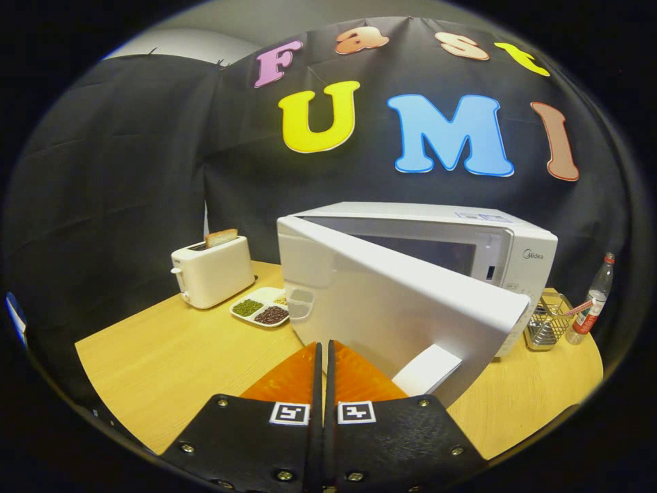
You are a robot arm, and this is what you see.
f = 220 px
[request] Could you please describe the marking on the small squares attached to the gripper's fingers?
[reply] They are white squares with black, blocky marker patterns on them.
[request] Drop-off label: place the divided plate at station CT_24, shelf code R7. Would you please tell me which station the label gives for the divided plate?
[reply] The label gives station CT_24 for the divided plate.
[request] Compute the norm of the vector from the white toaster at (213, 272) to the white microwave at (499, 247).
[reply] The segment joining the white toaster at (213, 272) and the white microwave at (499, 247) has a length of 542 mm.
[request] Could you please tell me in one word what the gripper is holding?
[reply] Nothing
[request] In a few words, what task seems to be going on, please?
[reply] Opening or closing the microwave
